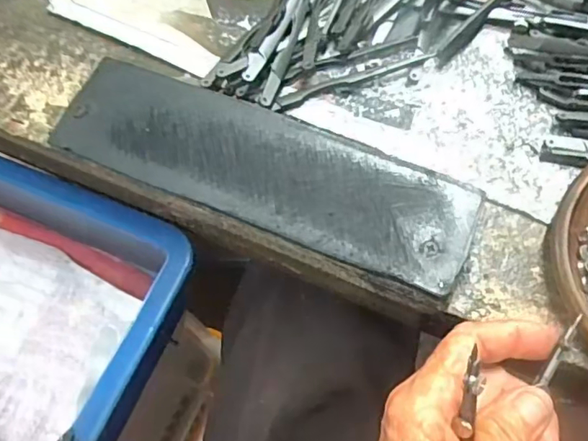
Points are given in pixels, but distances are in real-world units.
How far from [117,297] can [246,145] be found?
0.158 metres

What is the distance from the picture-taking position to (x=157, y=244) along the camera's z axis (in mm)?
306

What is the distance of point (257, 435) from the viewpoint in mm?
279

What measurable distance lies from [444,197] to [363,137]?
0.055 meters

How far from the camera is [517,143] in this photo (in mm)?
272

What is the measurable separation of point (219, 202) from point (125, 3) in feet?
0.508

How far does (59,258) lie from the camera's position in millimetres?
377

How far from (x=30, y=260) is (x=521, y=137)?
0.325m

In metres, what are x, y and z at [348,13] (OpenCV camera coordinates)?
(0.030, -0.116, 0.300)

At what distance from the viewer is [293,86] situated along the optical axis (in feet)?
0.969

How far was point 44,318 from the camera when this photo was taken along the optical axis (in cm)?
36.1

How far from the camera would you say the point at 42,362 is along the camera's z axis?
0.352 m

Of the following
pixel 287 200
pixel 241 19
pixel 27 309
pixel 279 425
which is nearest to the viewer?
pixel 287 200

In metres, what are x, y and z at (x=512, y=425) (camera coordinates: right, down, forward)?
(0.081, 0.076, 0.197)

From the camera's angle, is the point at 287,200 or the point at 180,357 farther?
the point at 180,357

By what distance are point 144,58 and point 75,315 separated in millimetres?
174

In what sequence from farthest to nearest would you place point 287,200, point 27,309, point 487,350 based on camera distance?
point 27,309
point 287,200
point 487,350

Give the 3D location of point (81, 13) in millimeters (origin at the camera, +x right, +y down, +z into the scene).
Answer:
(-125, -123, 323)

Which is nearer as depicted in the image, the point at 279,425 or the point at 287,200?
the point at 287,200

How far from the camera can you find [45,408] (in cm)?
34.0

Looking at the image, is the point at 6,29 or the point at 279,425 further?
the point at 6,29

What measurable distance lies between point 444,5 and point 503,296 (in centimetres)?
17.0

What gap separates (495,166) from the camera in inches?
10.51
